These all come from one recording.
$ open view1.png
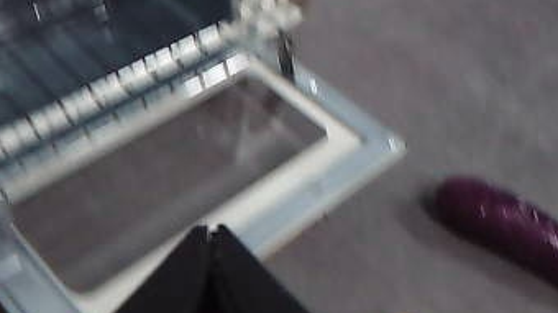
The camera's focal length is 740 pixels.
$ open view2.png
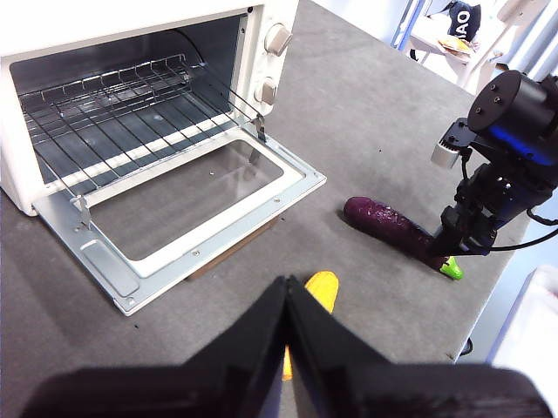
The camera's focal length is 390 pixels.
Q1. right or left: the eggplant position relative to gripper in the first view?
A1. right

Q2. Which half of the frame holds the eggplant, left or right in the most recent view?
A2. right

